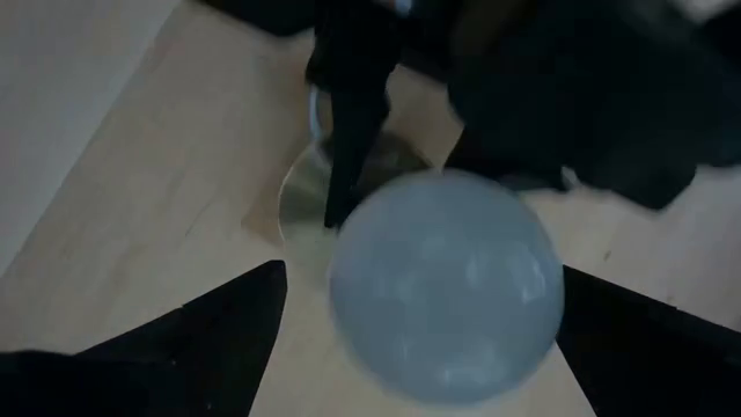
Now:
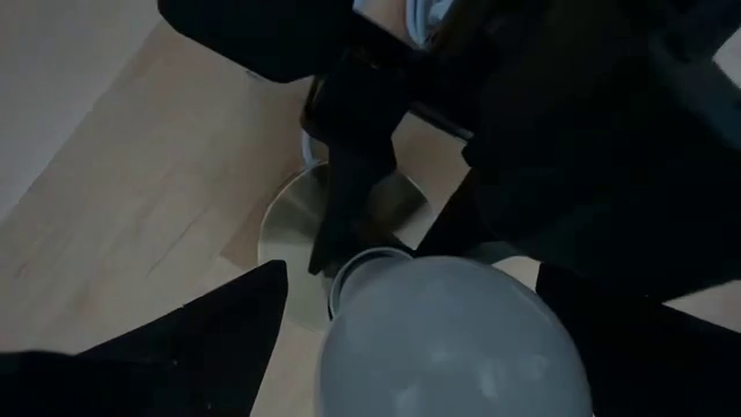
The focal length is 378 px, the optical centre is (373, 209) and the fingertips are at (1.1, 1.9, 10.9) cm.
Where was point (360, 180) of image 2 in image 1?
[362, 126]
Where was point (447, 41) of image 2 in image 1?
out of view
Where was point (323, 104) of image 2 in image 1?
[326, 56]
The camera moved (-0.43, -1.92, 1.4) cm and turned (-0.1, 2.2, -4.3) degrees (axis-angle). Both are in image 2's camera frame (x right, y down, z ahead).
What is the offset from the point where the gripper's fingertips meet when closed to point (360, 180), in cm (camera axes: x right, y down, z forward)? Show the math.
In image 1: (362, 126)
Lens distortion: small
Corrected for the turn = (362, 126) rotated by (0.1, -2.2, 4.3) degrees = (354, 124)
Parallax in y = 124 − 180 = -56 px
Pixels from centre = 124 − 209 = -85 px
Depth = (focal length × move down − pixels from centre × move ahead) / parallax = (378 × (-1.92) − (-85) × 1.4) / (-56) = (-725.76 − (-119)) / (-56) = -606.76 / (-56) = 10.8 cm
Right of the camera = (x − centre x) × depth / focal length = (360 − 373) × 10.8 / 378 = -0.4 cm
Down from the camera = (y − centre y) × depth / focal length = (180 − 209) × 10.8 / 378 = -0.8 cm
Offset = (right, down, depth) − fingertips = (-0.4, -0.8, 10.8) − (1.1, 1.9, 10.9) = (-1.5, -2.7, -0.1) cm
Between the fingers? no
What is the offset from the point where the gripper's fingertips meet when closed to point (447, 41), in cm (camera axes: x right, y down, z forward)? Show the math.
In image 1: out of view, so can't triangulate
Depth ≈ 10.4 cm
Right of the camera = (x − centre x) × depth / focal length = (447 − 373) × 10.4 / 378 = 2.0 cm
Down from the camera = (y − centre y) × depth / focal length = (41 − 209) × 10.4 / 378 = -4.6 cm
Offset = (right, down, depth) − fingertips = (2.0, -4.6, 10.4) − (1.1, 1.9, 10.9) = (0.9, -6.5, -0.5) cm
Between the fingers? no
